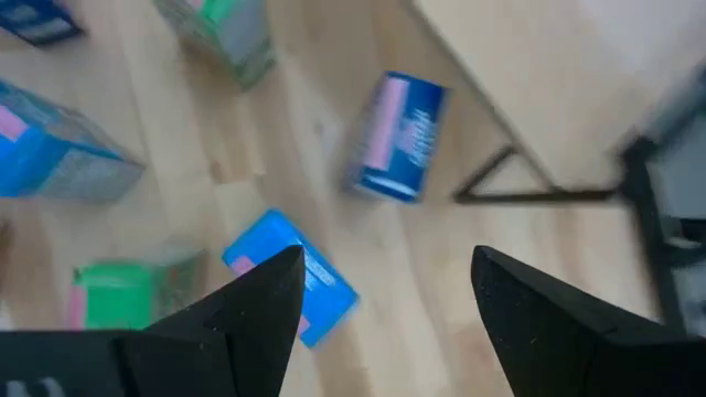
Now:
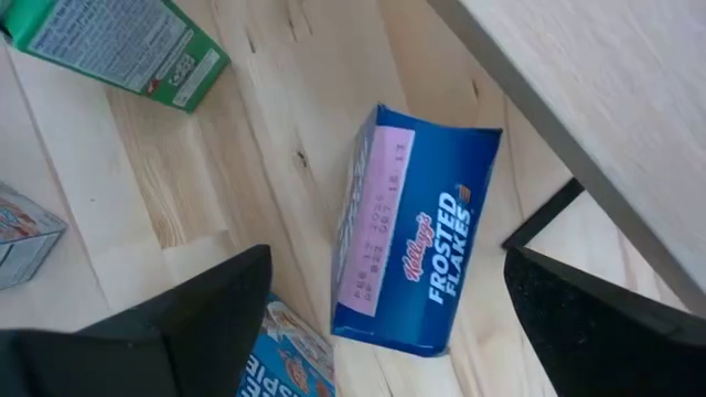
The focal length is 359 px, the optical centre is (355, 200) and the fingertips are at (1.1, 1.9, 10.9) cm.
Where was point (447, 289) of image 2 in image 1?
[419, 158]
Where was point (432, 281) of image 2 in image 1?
[412, 153]
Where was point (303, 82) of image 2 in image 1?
[322, 79]
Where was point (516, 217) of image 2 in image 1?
[460, 175]
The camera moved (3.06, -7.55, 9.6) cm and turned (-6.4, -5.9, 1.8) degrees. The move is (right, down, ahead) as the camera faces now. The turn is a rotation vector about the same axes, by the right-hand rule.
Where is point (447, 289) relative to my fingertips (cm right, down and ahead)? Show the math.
Match in image 1: (419, 158)
Lens distortion: small
Corrected for the turn = (419, 158) rotated by (6.4, 5.9, -1.8) degrees = (458, 112)
Parallax in y = 112 - 289 = -177 px
Pixels from centre = 112 - 200 = -88 px
Depth = (focal length * move down - pixels from centre * move ahead) / parallax = (359 * (-7.55) - (-88) * 9.6) / (-177) = (-2710.45 - (-844.8)) / (-177) = -1865.65 / (-177) = 10.5 cm
Right of the camera = (x - centre x) * depth / focal length = (447 - 355) * 10.5 / 359 = 2.7 cm
Down from the camera = (y - centre y) * depth / focal length = (289 - 200) * 10.5 / 359 = 2.6 cm
From the fingertips = (right, down, depth) - fingertips = (2.7, 2.6, 10.5) - (1.1, 1.9, 10.9) = (1.6, 0.7, -0.4) cm
Is that point where the fingertips would close? yes
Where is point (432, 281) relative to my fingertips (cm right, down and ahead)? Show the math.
Match in image 1: (412, 153)
Lens distortion: small
Corrected for the turn = (412, 153) rotated by (6.4, 5.9, -1.8) degrees = (450, 107)
Parallax in y = 107 - 281 = -174 px
Pixels from centre = 107 - 200 = -93 px
Depth = (focal length * move down - pixels from centre * move ahead) / parallax = (359 * (-7.55) - (-93) * 9.6) / (-174) = (-2710.45 - (-892.8)) / (-174) = -1817.65 / (-174) = 10.4 cm
Right of the camera = (x - centre x) * depth / focal length = (432 - 355) * 10.4 / 359 = 2.2 cm
Down from the camera = (y - centre y) * depth / focal length = (281 - 200) * 10.4 / 359 = 2.3 cm
From the fingertips = (right, down, depth) - fingertips = (2.2, 2.3, 10.4) - (1.1, 1.9, 10.9) = (1.1, 0.4, -0.5) cm
Is that point where the fingertips would close? yes
